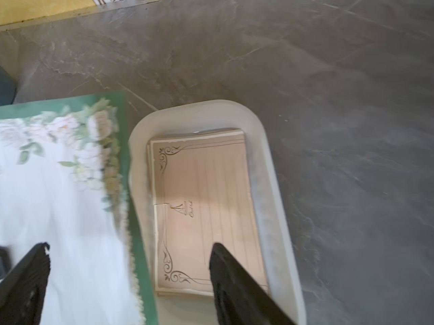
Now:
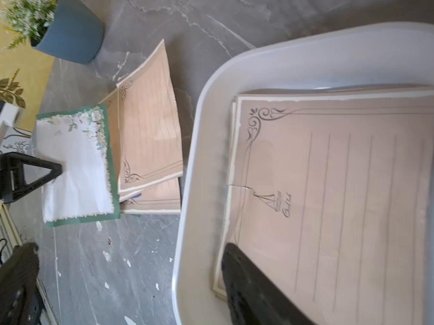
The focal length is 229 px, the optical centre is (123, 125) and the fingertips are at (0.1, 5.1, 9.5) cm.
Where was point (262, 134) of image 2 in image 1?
[168, 164]
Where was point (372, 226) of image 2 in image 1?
[232, 208]
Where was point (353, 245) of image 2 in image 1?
[227, 222]
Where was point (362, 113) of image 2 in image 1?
[216, 145]
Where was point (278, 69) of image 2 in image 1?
[173, 122]
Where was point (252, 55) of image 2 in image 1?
[159, 113]
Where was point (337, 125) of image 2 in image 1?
[206, 153]
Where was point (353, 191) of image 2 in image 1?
[221, 191]
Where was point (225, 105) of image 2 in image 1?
[143, 147]
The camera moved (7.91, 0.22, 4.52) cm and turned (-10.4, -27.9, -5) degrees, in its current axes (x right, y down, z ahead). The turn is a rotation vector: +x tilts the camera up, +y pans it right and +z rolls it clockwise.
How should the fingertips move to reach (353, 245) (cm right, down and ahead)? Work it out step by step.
Match in image 1: (227, 222)
Lens distortion: small, but non-square pixels can throw off triangulation
Depth ≈ 16.8 cm
Right of the camera ≈ 16.9 cm
Down from the camera ≈ 8.3 cm
From the fingertips = (right, down, depth) − fingertips = (16.9, 8.3, 16.8) − (0.1, 5.1, 9.5) = (16.8, 3.2, 7.3) cm
Between the fingers? no
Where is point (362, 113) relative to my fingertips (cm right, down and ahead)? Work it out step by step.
Match in image 1: (216, 145)
Lens distortion: small
Corrected for the turn = (216, 145) rotated by (10.4, 27.9, 5) degrees = (394, 120)
Shift in x = 394 − 362 = 32 px
Pixels from centre = 394 − 123 = 271 px
Depth = (focal length × move right − pixels from centre × move ahead) / shift = (229 × 7.91 − 271 × 4.52) / 32 = (1811.39 − 1224.92) / 32 = 586.47 / 32 = 18.3 cm
Right of the camera = (x − centre x) × depth / focal length = (362 − 123) × 18.3 / 229 = 19.1 cm
Down from the camera = (y − centre y) × depth / focal length = (113 − 125) × 18.3 / 229 = -1.0 cm
From the fingertips = (right, down, depth) − fingertips = (19.1, -1.0, 18.3) − (0.1, 5.1, 9.5) = (19.0, -6.1, 8.8) cm
Between the fingers? no
